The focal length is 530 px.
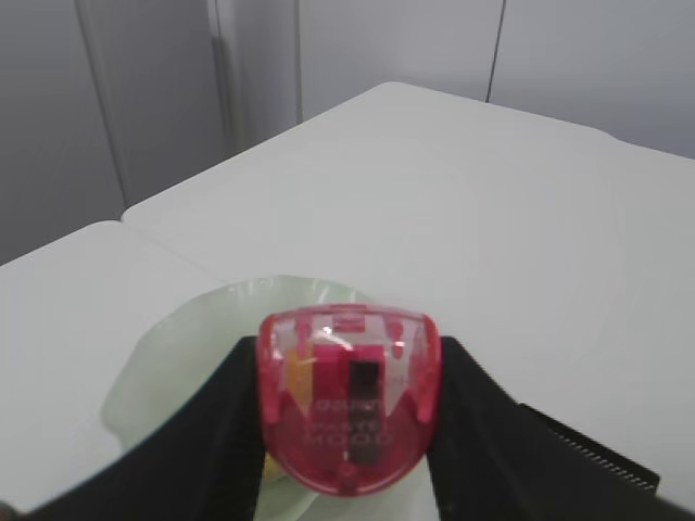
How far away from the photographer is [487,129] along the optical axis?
87.6 centimetres

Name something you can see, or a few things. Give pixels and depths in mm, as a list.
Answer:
- plate (197,359): 440 mm
- red pencil sharpener (351,411): 100 mm

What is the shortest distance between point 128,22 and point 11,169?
1.299ft

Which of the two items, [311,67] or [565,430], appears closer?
[565,430]

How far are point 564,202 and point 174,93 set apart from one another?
997 mm

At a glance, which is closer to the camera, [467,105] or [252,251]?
[252,251]

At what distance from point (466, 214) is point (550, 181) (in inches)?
5.80

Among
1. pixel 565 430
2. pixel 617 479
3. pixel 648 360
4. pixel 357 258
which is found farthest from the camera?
pixel 357 258

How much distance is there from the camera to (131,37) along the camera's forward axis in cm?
116.7

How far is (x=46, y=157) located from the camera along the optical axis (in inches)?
41.98

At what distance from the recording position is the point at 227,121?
60.30 inches

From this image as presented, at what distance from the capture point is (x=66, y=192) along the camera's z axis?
1125 mm

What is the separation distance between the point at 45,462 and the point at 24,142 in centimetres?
82.4

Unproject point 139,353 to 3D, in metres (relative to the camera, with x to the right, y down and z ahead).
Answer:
(-0.163, 0.088, 0.415)

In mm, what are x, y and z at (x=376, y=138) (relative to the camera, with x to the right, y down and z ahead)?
(43, -165, 866)

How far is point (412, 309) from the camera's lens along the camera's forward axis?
0.524m

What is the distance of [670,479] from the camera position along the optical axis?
367 millimetres

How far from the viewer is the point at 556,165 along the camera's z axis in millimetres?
764
